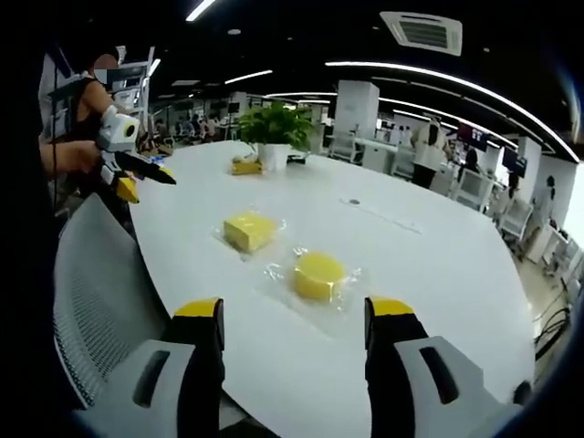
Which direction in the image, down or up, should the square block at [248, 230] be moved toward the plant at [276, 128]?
up
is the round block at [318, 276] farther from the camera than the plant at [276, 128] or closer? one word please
closer
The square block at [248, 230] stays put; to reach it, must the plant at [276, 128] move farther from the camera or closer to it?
closer
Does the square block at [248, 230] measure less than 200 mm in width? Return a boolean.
true
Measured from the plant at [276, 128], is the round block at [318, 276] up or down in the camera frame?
down
